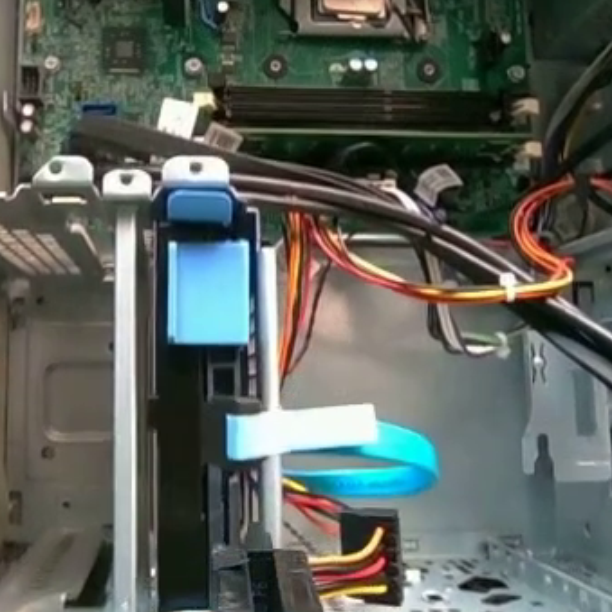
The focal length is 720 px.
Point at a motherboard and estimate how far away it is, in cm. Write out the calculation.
Position in the image: (329, 0)
Edges: (20, 43), (526, 43)
Span in pixels = 526 − 20 = 506 px
Physical span ≈ 25.1 cm
Depth = focal length × physical span / span in pixels = 720 × 25.1 / 506 = 35.7 cm
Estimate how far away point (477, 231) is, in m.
0.346
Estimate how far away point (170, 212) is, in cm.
18.7
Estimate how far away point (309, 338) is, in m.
0.353
